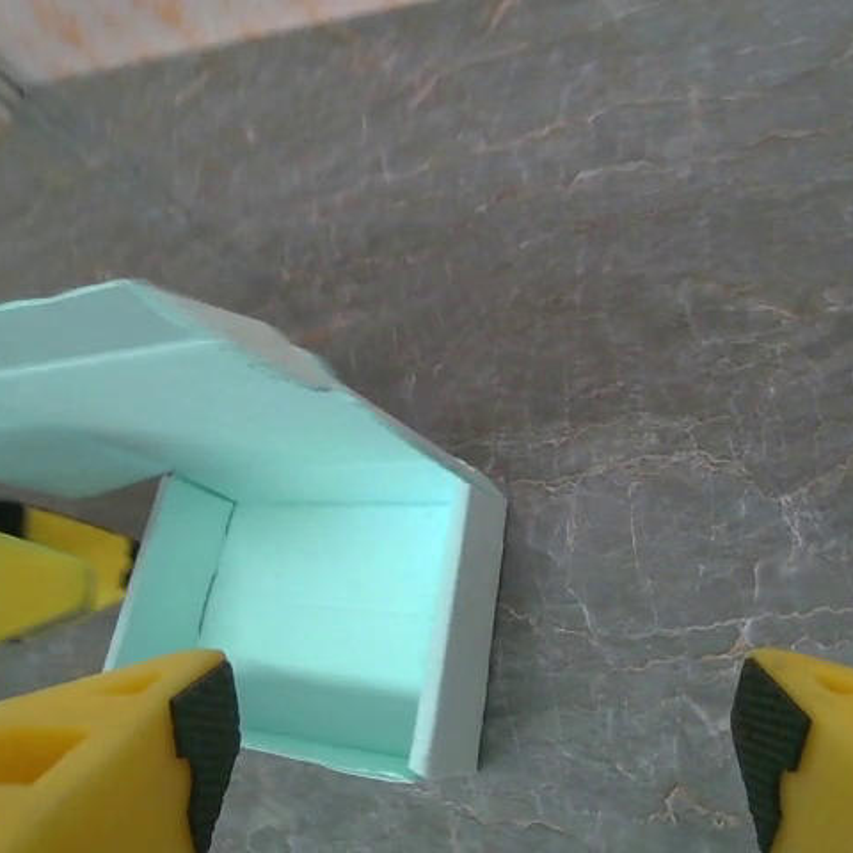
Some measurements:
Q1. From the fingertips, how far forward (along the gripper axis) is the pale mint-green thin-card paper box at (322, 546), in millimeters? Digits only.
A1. 181

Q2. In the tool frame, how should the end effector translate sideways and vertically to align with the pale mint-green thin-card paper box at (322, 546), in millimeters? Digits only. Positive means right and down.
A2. -70, 111

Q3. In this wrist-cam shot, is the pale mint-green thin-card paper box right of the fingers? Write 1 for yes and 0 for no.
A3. 0

